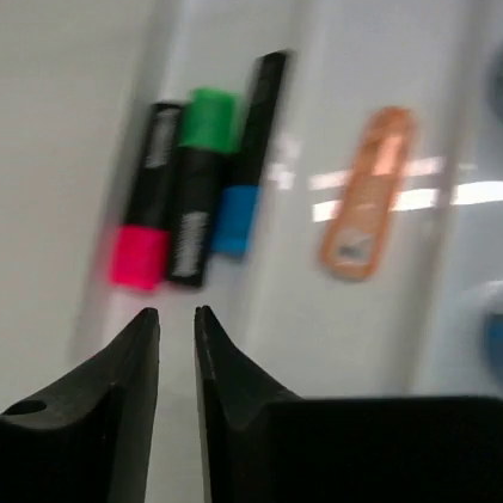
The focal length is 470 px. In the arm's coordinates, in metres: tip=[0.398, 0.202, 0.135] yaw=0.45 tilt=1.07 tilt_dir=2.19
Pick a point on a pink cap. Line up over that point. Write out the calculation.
Pink cap: at (139, 258)
Spot straight below the gripper: (246, 323)
Gap right in the picture ≈ -0.053 m
Gap up in the picture ≈ 0.035 m
Picture right, in the arm's axes = (cos(yaw), sin(yaw)) = (cos(0.45), sin(0.45)) = (0.900, 0.435)
Picture up, in the arm's axes = (-sin(yaw), cos(yaw)) = (-0.435, 0.900)
Move = gap right × picture right + gap up × picture up = -0.053 × (0.900, 0.435) + 0.035 × (-0.435, 0.900) = (-0.063, 0.008) m
Goal = tip + move = (0.398, 0.202) + (-0.063, 0.008) = (0.335, 0.210) m
Length of the move = √((-0.063)² + 0.008²) = 0.064 m
Lined up before moving (within 0.02 m)? 0.064 ≥ 0.02, so no
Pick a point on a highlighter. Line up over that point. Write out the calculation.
Highlighter: at (240, 195)
Spot straight below the gripper: (246, 323)
Gap right in the picture ≈ 0.004 m
Gap up in the picture ≈ 0.063 m
Picture right, in the arm's axes = (cos(yaw), sin(yaw)) = (cos(0.45), sin(0.45)) = (0.900, 0.435)
Picture up, in the arm's axes = (-sin(yaw), cos(yaw)) = (-0.435, 0.900)
Move = gap right × picture right + gap up × picture up = 0.004 × (0.900, 0.435) + 0.063 × (-0.435, 0.900) = (-0.024, 0.058) m
Goal = tip + move = (0.398, 0.202) + (-0.024, 0.058) = (0.374, 0.260) m
Length of the move = √((-0.024)² + 0.058²) = 0.063 m
Lined up before moving (within 0.02 m)? 0.063 ≥ 0.02, so no
